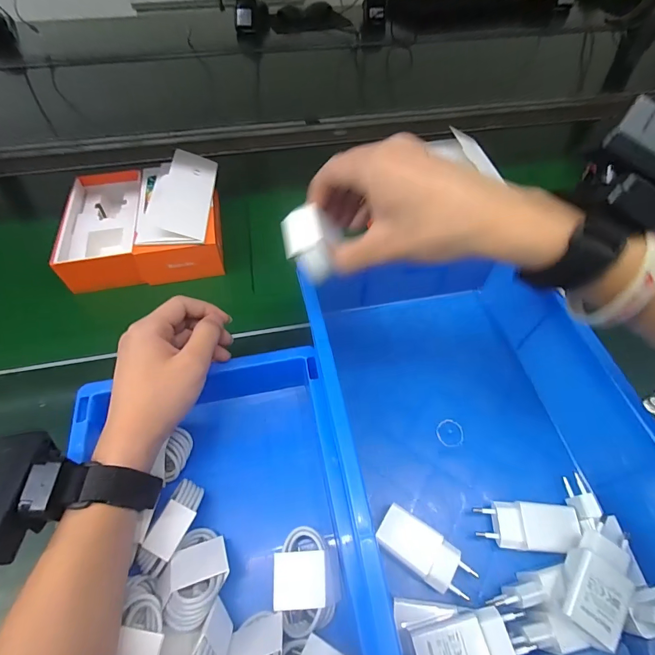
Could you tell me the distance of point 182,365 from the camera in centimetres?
27.4

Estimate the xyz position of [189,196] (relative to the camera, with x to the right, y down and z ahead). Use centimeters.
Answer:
(-17.9, -16.9, 48.3)

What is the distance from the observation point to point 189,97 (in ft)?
3.703

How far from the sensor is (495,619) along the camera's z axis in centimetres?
25.3

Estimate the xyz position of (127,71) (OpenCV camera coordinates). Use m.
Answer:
(-0.573, -0.736, 1.072)

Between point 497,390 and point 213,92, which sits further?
point 213,92

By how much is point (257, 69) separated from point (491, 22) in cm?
78.6

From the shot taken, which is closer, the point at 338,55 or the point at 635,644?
the point at 635,644

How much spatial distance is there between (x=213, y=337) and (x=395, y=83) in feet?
3.507

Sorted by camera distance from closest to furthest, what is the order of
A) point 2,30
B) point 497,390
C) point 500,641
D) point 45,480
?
point 45,480, point 500,641, point 497,390, point 2,30

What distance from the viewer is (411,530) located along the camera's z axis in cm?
30.1

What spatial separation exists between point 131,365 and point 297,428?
6.26 inches

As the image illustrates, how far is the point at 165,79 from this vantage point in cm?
109.8

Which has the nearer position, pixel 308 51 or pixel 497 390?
pixel 497 390

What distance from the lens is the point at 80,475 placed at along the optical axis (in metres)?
0.234

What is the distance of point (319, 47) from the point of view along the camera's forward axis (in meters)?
1.063

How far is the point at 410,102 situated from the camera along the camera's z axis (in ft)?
3.517

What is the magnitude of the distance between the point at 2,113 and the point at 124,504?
1359mm

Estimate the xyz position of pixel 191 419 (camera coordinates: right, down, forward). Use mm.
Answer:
(-131, 89, 358)

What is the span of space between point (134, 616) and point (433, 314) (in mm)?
383

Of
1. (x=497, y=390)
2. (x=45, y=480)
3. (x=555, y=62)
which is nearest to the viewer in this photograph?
(x=45, y=480)

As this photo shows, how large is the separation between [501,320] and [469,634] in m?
0.305

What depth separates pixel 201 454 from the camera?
338mm
